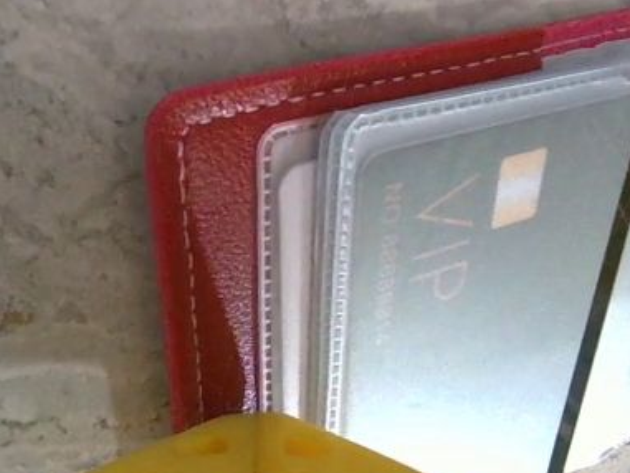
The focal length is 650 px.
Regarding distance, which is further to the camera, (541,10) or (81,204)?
(541,10)

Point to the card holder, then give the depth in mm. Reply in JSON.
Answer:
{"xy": [204, 240], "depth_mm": 80}

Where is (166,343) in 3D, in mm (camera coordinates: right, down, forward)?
(-20, 14, 85)

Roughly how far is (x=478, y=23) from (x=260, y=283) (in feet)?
0.155

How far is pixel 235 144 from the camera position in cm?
7.6

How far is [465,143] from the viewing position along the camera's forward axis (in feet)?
0.305

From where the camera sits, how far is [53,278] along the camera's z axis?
0.247 ft

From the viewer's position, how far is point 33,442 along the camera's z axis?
0.276 feet

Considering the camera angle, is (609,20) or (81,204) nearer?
(81,204)

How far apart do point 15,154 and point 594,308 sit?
10.6 centimetres

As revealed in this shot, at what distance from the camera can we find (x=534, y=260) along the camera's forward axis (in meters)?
0.112

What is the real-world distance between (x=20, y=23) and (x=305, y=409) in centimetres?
6.9

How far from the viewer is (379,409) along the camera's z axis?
0.108 metres

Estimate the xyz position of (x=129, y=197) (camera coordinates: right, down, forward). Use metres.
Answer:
(-0.022, -0.005, 0.076)

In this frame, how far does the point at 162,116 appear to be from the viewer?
0.071m

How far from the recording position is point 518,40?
0.302ft

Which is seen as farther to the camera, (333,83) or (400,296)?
(400,296)

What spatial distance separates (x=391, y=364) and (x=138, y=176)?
52 mm
